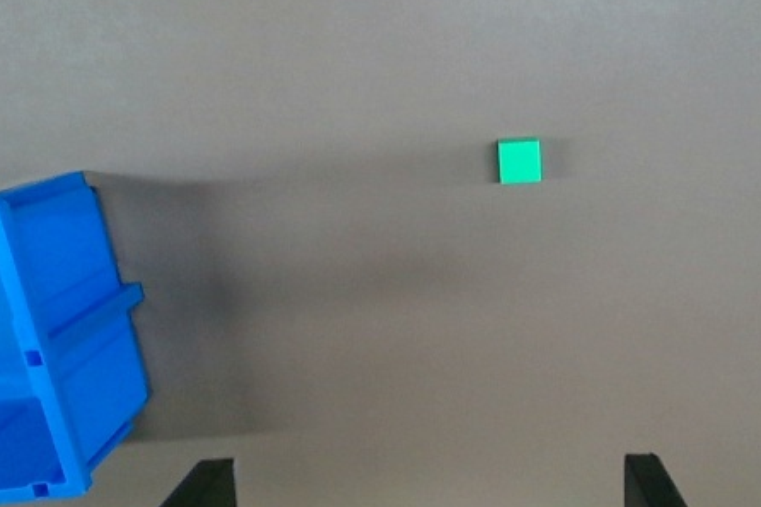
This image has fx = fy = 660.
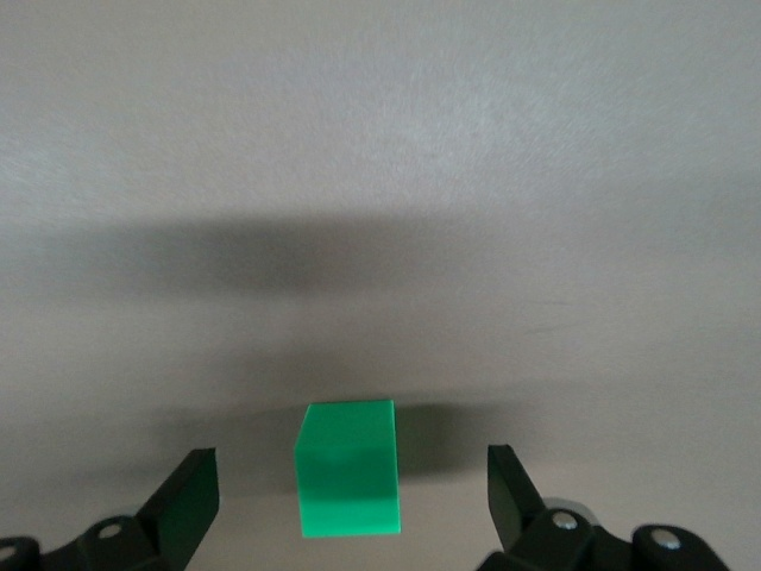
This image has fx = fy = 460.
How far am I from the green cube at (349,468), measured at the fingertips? Approx. 0.6 in.
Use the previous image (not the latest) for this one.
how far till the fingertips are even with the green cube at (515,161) Approx. 16.6 in.
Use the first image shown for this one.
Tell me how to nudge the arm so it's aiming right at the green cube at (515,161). Right: 2.0 in, then up: 2.7 in.
